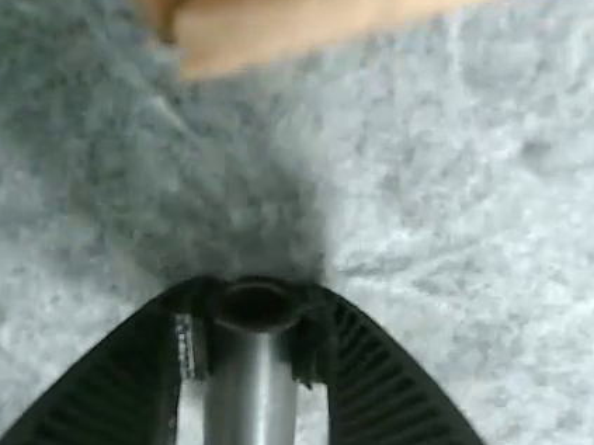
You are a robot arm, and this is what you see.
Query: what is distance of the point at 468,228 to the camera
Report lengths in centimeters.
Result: about 11.6 centimeters
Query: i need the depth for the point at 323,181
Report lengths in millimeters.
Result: about 112 millimeters
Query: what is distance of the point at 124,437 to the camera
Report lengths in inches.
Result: about 3.4 inches
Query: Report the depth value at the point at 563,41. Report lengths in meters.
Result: about 0.101 meters
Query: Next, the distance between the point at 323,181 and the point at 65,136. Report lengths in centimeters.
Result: about 4.6 centimeters
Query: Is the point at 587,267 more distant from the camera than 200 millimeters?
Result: no
